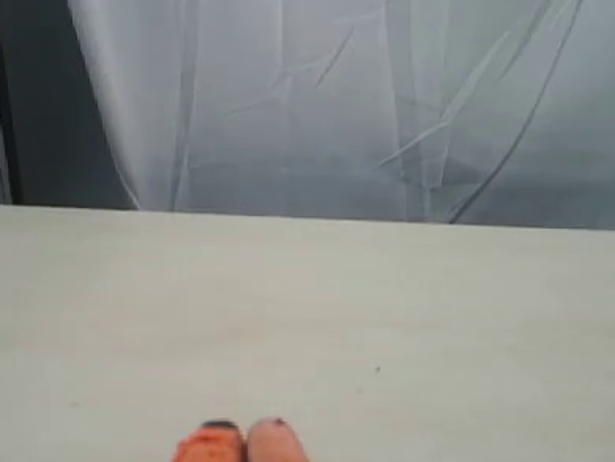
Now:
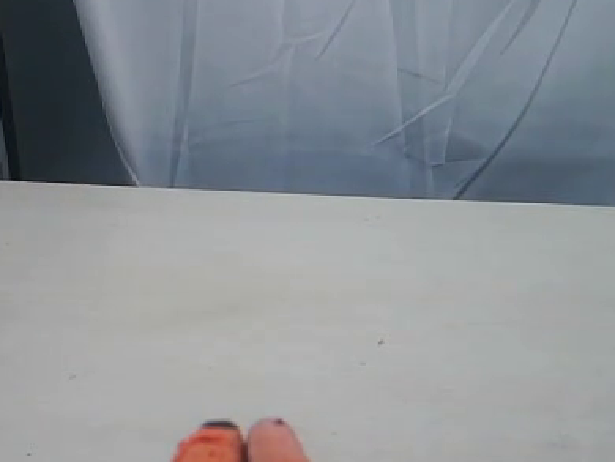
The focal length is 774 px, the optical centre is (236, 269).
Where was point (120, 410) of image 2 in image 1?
[119, 437]
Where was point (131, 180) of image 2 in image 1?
[132, 204]
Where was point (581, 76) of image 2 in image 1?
[575, 102]
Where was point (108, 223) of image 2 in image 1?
[108, 248]
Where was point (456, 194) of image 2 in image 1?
[453, 217]
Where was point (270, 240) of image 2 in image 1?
[269, 265]
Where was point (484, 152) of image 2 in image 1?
[481, 175]
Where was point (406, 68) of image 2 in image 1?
[402, 95]
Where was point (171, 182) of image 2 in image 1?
[171, 206]
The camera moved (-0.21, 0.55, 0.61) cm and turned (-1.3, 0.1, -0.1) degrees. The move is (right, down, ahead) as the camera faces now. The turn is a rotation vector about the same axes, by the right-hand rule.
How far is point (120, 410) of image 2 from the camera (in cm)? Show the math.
In image 1: (119, 437)
Lens distortion: small
Without the rotation = (119, 437) rotated by (1.3, -0.1, 0.1) degrees = (118, 419)
Parallax in y = 419 - 410 = 9 px, too small to triangulate
Depth by eye ≈ 41.1 cm
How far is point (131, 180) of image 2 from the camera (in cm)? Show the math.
In image 1: (132, 204)
Lens distortion: small
Without the rotation = (132, 204) rotated by (1.3, -0.1, 0.1) degrees = (131, 186)
Parallax in y = 186 - 180 = 6 px, too small to triangulate
Depth by eye ≈ 74.7 cm
